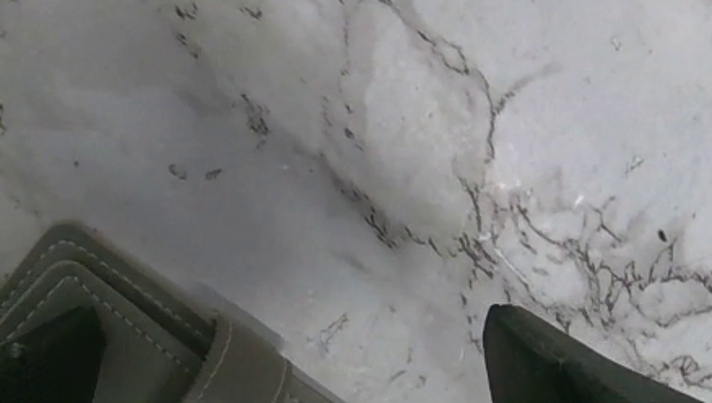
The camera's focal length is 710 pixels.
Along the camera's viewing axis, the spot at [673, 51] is 6.9 in out.
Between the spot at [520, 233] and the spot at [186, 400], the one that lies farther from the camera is the spot at [520, 233].
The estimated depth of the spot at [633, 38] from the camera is 6.8 in.
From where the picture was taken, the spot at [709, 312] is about 8.0 in away.
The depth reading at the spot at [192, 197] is 6.1 in.
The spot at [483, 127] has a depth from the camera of 6.6 in.
